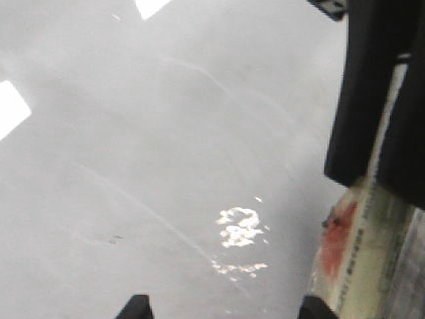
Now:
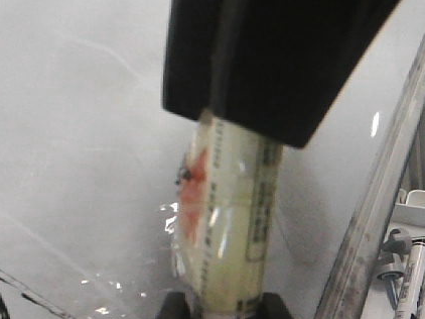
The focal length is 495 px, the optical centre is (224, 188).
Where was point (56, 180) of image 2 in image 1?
[168, 178]
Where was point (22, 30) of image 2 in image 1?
[135, 58]
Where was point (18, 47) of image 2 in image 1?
[133, 72]
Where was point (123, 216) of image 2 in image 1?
[221, 208]
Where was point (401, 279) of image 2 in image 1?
out of view
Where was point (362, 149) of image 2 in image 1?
out of view
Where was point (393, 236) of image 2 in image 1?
out of view
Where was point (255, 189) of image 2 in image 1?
moved
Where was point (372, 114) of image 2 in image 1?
out of view
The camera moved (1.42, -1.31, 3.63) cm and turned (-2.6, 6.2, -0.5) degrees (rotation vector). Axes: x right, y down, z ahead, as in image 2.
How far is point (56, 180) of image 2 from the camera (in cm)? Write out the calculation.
Same point in image 1: (168, 178)
Lens distortion: small
With the camera's turn undone = (168, 178) rotated by (2.6, -6.2, 0.5) degrees = (113, 154)
Shift in x = 113 - 56 = 57 px
Pixels from centre = 113 - 224 = -111 px
Depth = (focal length × move right - pixels from centre × move ahead) / shift = (495 × 1.42 - (-111) × 3.63) / 57 = (702.9 - (-402.93)) / 57 = 1105.83 / 57 = 19.4 cm
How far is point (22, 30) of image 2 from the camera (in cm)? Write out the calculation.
Same point in image 1: (135, 58)
Lens distortion: small
With the camera's turn undone = (135, 58) rotated by (2.6, -6.2, 0.5) degrees = (78, 29)
Shift in x = 78 - 22 = 56 px
Pixels from centre = 78 - 224 = -146 px
Depth = (focal length × move right - pixels from centre × move ahead) / shift = (495 × 1.42 - (-146) × 3.63) / 56 = (702.9 - (-529.98)) / 56 = 1232.88 / 56 = 22.0 cm
